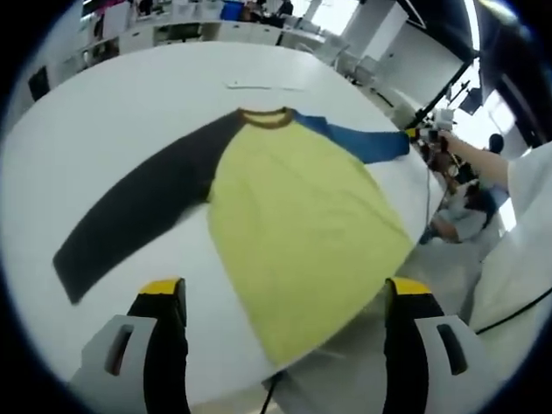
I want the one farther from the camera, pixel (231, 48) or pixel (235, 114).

pixel (231, 48)

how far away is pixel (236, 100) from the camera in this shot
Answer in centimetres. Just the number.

39.0

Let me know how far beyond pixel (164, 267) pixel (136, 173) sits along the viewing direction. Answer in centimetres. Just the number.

3.9

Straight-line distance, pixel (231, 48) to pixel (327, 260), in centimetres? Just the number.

93.9

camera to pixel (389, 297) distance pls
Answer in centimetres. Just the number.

8.4

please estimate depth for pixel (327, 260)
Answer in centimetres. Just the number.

26.2

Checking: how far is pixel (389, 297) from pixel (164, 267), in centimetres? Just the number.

23.1

